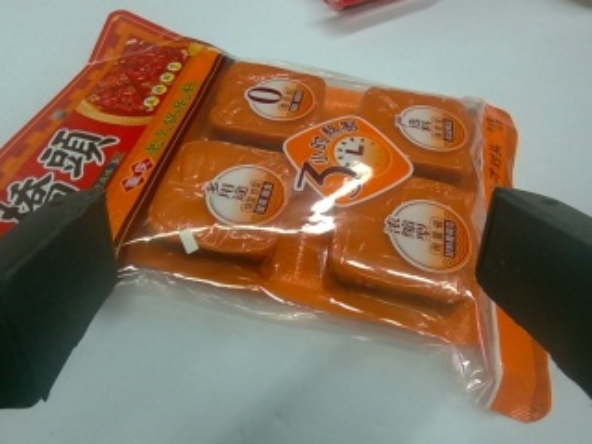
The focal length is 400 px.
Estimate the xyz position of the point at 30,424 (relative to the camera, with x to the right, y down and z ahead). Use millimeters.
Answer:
(-93, 71, 133)

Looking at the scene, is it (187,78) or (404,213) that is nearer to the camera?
(404,213)

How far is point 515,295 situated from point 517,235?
1.2cm

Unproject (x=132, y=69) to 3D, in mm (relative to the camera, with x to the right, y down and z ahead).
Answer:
(-101, -94, 240)

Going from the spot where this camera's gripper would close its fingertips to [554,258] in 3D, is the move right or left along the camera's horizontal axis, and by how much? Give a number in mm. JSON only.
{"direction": "right", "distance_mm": 49}

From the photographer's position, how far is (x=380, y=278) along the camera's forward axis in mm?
161

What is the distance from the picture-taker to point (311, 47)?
28.4 cm

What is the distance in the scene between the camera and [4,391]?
6.1 cm

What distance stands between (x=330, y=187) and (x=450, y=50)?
18.6cm

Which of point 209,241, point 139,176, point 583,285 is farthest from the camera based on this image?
point 139,176

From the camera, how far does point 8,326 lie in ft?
0.190

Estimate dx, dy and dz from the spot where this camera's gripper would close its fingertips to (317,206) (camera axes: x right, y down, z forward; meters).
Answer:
(0.011, -0.002, 0.066)

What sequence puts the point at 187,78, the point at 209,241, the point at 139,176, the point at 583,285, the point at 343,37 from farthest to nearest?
the point at 343,37 → the point at 187,78 → the point at 139,176 → the point at 209,241 → the point at 583,285

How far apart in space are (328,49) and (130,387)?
0.805ft

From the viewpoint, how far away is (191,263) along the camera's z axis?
0.164 metres

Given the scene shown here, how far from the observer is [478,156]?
213 mm

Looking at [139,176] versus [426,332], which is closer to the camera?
[426,332]

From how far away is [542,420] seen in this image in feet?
0.508

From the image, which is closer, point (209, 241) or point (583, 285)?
point (583, 285)

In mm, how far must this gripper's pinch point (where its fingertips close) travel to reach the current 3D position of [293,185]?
72

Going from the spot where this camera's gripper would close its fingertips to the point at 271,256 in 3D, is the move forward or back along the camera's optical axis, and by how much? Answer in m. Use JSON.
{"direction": "forward", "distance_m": 0.059}

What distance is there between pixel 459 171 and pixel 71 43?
260 millimetres

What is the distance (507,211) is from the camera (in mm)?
84

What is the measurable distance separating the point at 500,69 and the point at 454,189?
0.150 metres

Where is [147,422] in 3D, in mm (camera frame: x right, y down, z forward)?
(-53, 71, 138)

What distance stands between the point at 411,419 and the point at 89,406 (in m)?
0.117

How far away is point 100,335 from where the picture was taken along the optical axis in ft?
0.503
